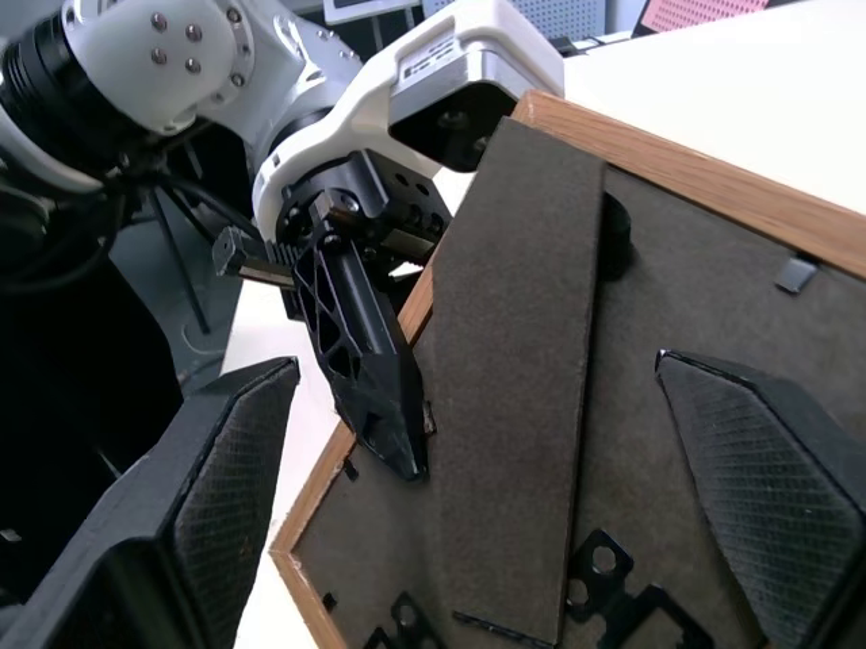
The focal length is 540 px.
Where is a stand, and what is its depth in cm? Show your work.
Position in the image: (521, 392)
Edge pixels: (480, 623), (529, 132)
Size in pixels = √((529 - 480)² + (623 - 132)²) = 493 px
Real size ≈ 11.0 cm
Depth = focal length · real size / size in pixels = 540 · 11.0 / 493 = 12.0 cm
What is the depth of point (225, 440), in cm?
6.9
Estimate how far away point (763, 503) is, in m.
0.073
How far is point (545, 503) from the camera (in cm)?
11.0
